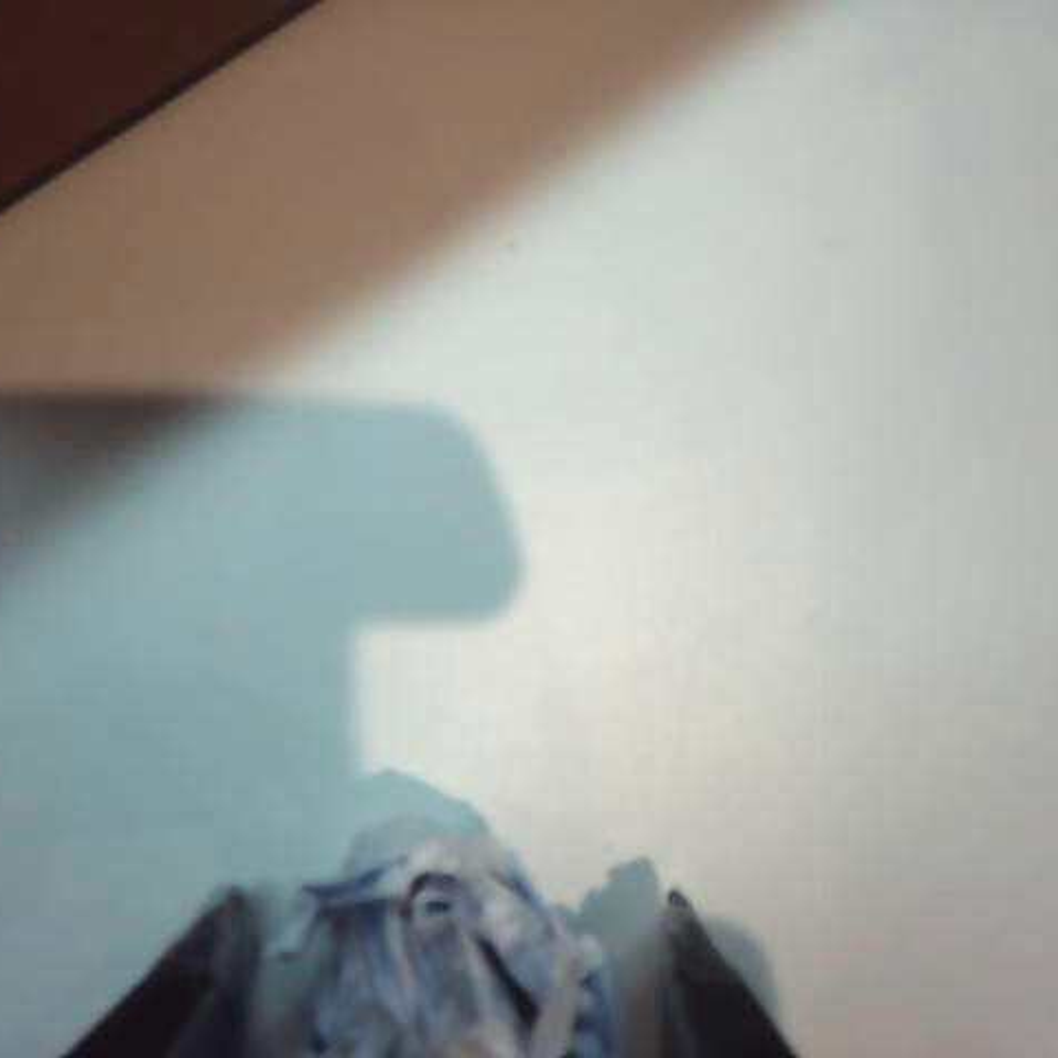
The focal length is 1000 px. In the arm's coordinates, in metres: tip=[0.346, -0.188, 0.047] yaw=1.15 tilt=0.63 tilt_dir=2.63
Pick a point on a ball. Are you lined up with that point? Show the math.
Ball: at (437, 948)
Where the gripper would land, going straight down: (454, 906)
Error right in the image ≈ -0.002 m
Error up in the image ≈ -0.004 m
Image right, in the arm's axes = (cos(yaw), sin(yaw)) = (cos(1.15), sin(1.15)) = (0.408, 0.913)
Image up, in the arm's axes = (-sin(yaw), cos(yaw)) = (-0.913, 0.408)
Move = error right × image right + error up × image up = -0.002 × (0.408, 0.913) + (-0.004) × (-0.913, 0.408) = (0.003, -0.003) m
Target = tip + move = (0.346, -0.188) + (0.003, -0.003) = (0.349, -0.191) m
Length of the move = √(0.003² + (-0.003)²) = 0.004 m
Lined up (within 0.02 m)? 0.004 < 0.02, so yes
